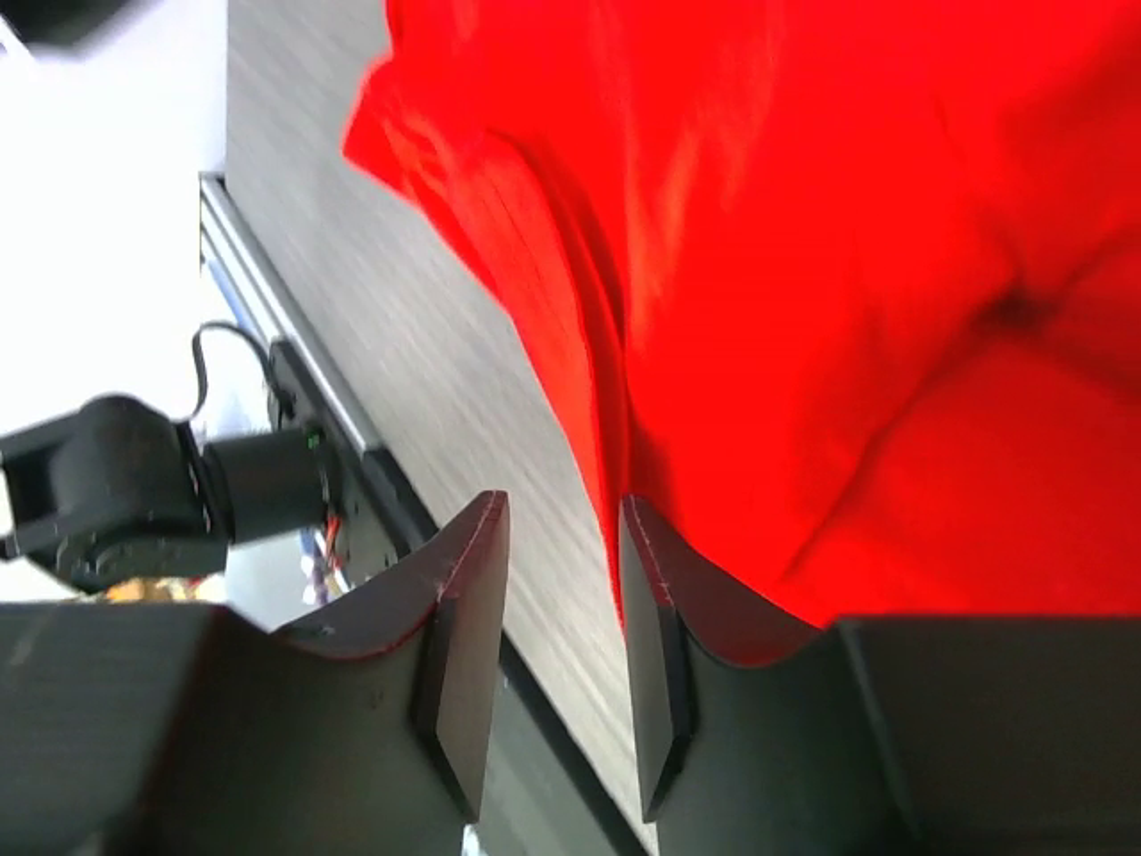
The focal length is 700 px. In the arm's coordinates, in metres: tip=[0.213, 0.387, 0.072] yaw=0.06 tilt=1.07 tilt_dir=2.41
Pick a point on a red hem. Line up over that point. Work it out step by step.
Red hem: at (607, 339)
Going straight down, the gripper lands at: (690, 480)
Error right in the picture ≈ -0.028 m
Error up in the picture ≈ 0.033 m
Picture right, in the arm's axes = (cos(yaw), sin(yaw)) = (cos(0.06), sin(0.06)) = (0.998, 0.060)
Picture up, in the arm's axes = (-sin(yaw), cos(yaw)) = (-0.060, 0.998)
Move = error right × picture right + error up × picture up = -0.028 × (0.998, 0.060) + 0.033 × (-0.060, 0.998) = (-0.030, 0.031) m
Goal = tip + move = (0.213, 0.387) + (-0.030, 0.031) = (0.183, 0.418) m
Length of the move = √((-0.030)² + 0.031²) = 0.043 m
Lined up already (within 0.02 m)? 0.043 ≥ 0.02, so no
